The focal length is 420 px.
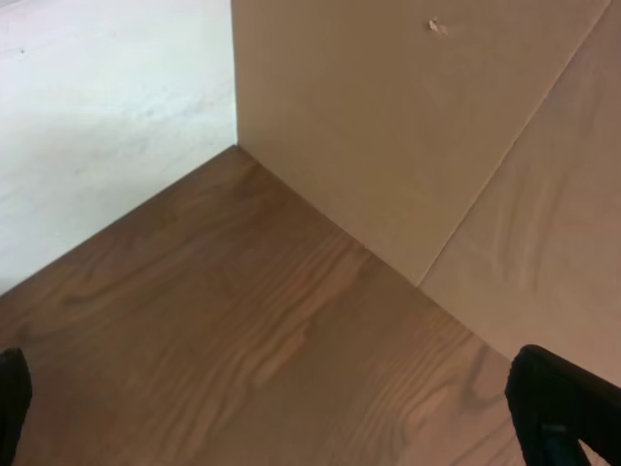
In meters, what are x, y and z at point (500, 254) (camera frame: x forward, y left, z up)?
(0.496, -0.215, -0.024)

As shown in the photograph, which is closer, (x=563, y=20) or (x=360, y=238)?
(x=563, y=20)

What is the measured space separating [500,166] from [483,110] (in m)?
0.060

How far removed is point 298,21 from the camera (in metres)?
0.496

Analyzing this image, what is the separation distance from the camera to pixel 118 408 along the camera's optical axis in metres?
0.513

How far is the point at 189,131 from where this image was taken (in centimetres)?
66.6

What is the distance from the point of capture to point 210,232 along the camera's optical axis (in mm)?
672

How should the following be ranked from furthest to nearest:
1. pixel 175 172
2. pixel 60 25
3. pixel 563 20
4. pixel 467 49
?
pixel 175 172
pixel 60 25
pixel 467 49
pixel 563 20

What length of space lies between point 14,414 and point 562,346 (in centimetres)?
56.8

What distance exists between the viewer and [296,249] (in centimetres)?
67.1

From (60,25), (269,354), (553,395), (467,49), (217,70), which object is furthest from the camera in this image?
(217,70)

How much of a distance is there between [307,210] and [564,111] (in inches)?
16.57

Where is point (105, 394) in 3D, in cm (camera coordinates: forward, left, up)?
(52.0, 26.4, -20.8)

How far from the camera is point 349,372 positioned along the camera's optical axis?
0.570 metres

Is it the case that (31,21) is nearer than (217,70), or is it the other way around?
(31,21)

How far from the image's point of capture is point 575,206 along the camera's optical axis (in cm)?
39.9

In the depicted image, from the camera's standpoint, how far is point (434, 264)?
591 mm

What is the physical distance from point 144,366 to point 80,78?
0.370 metres

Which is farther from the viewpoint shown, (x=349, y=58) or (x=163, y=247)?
(x=163, y=247)

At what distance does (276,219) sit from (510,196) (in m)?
0.366

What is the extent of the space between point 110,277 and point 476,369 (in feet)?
1.774

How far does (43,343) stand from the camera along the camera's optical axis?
1.790 ft

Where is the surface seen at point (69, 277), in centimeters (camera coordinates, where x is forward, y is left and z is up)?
(60.2, 36.3, -6.7)
